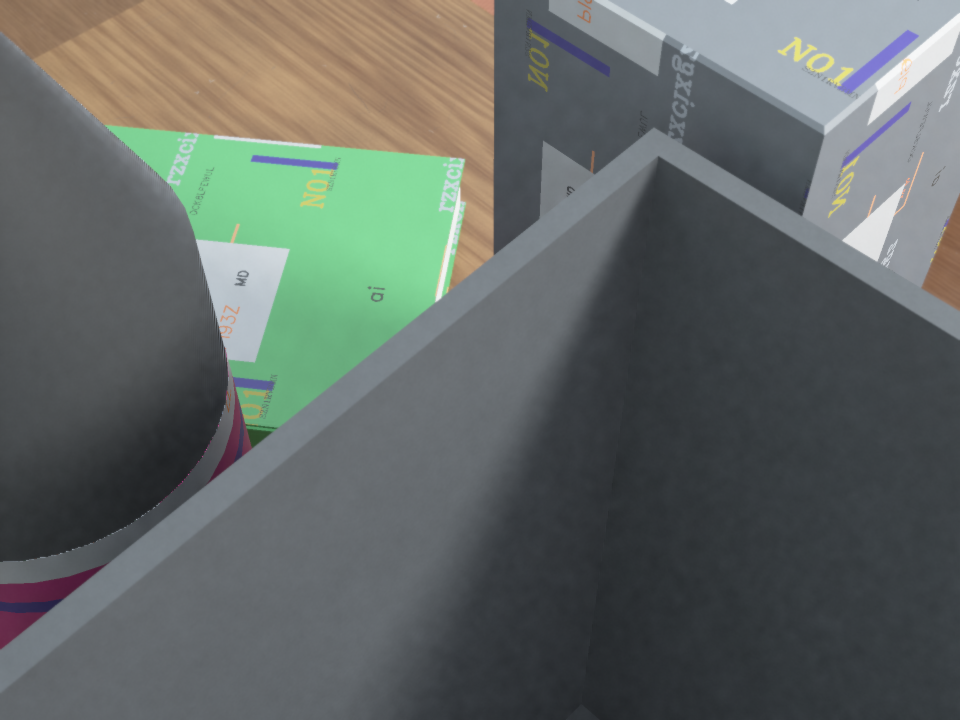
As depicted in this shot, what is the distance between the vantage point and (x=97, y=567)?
0.248 metres

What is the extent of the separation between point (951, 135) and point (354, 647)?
0.481 ft

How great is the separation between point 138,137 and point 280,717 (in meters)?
0.323

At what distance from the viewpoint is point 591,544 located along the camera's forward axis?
0.294 metres

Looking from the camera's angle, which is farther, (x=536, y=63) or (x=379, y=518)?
(x=536, y=63)

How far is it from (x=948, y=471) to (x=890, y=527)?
22mm

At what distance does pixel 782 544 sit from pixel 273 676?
10.0 centimetres

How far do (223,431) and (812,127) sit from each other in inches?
5.12

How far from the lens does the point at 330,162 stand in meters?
0.481

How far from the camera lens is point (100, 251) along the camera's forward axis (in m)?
0.211

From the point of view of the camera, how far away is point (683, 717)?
0.328 meters

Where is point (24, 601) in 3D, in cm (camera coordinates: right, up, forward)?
(-8.8, -4.7, 25.2)

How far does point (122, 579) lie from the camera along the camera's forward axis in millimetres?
159

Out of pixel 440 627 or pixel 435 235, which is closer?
pixel 440 627

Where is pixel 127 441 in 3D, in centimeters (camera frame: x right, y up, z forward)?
(-6.2, -1.4, 22.8)

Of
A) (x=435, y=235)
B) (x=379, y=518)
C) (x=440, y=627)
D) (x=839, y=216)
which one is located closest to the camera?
(x=379, y=518)

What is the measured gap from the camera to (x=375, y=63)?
55.0 centimetres

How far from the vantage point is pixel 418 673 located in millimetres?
255

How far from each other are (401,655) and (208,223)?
0.257 meters

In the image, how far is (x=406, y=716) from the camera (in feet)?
0.867

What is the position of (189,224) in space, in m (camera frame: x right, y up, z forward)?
(-0.054, 0.025, 0.240)

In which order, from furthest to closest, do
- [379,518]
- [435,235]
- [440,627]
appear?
[435,235], [440,627], [379,518]
